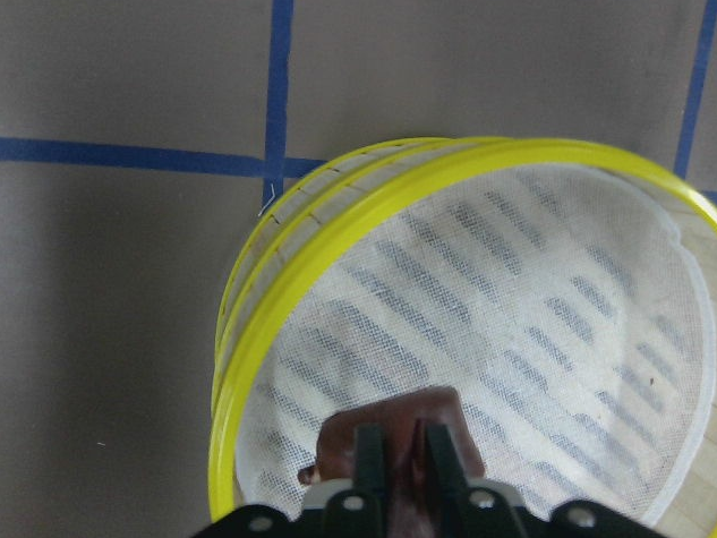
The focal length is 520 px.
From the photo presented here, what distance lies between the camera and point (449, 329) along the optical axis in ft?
0.68

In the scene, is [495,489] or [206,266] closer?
[495,489]

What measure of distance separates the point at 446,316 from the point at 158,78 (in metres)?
0.17

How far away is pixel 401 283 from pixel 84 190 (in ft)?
0.51

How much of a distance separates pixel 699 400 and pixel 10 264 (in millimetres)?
323

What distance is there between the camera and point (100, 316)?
0.849 ft

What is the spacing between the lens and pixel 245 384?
155 mm

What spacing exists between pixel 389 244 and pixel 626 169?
0.08m

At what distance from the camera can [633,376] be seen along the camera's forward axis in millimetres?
233

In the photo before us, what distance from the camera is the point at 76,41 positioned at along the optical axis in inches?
9.03

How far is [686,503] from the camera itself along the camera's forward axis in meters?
0.23

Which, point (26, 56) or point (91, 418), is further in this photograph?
point (91, 418)

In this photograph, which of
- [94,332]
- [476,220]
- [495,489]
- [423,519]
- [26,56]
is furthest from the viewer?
[94,332]

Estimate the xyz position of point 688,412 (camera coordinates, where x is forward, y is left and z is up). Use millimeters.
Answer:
(239, -152, -66)

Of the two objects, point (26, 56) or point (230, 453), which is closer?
point (230, 453)

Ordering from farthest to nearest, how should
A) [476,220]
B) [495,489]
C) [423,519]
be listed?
[476,220] → [423,519] → [495,489]

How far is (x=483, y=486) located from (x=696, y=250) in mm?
149

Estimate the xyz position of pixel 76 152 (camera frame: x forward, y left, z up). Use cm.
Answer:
(24.0, 12.8, 5.3)

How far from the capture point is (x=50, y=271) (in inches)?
9.79

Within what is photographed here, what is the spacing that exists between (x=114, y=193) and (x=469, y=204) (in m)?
0.17

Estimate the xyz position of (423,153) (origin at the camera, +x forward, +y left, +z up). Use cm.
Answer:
(19.0, -2.3, 4.2)

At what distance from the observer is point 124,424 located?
0.27 metres

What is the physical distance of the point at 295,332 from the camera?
189 mm
